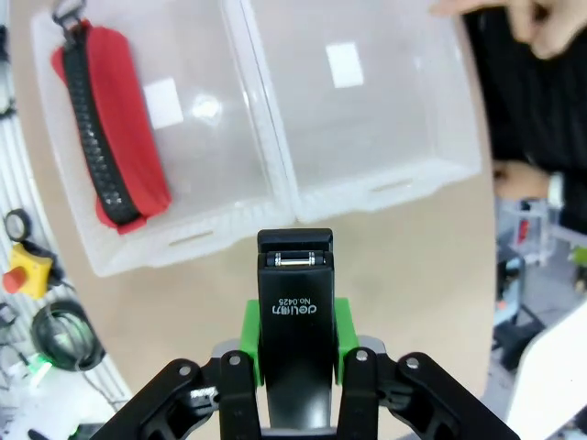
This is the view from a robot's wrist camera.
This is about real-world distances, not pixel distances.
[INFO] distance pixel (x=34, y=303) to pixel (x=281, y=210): 54.5 cm.
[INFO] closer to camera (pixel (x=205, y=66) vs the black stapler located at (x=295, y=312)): The black stapler located at (x=295, y=312).
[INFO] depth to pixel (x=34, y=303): 49.4 cm.
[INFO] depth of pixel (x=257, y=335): 11.9 cm.
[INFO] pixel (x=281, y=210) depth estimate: 32.5 cm.
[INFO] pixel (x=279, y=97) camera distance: 35.1 cm.
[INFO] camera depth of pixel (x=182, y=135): 34.5 cm.
